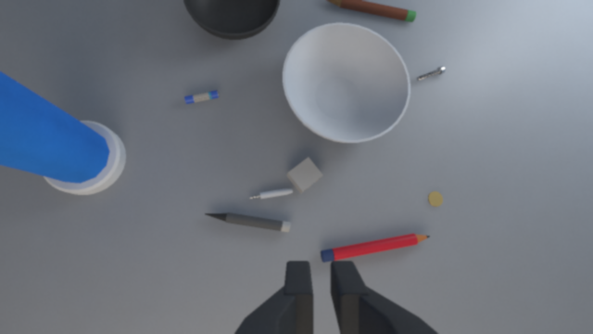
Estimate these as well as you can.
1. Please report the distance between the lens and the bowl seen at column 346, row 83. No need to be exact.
450 mm.
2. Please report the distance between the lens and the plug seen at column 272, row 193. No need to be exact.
397 mm.
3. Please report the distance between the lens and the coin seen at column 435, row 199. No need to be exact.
426 mm.
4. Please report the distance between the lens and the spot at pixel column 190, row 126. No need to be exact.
413 mm.
